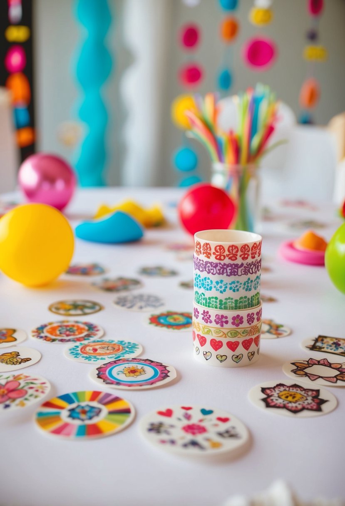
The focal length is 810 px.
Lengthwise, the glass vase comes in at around 9 cm.
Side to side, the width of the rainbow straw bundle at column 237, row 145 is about 12 cm.
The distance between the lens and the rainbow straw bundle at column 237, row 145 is 103 cm.
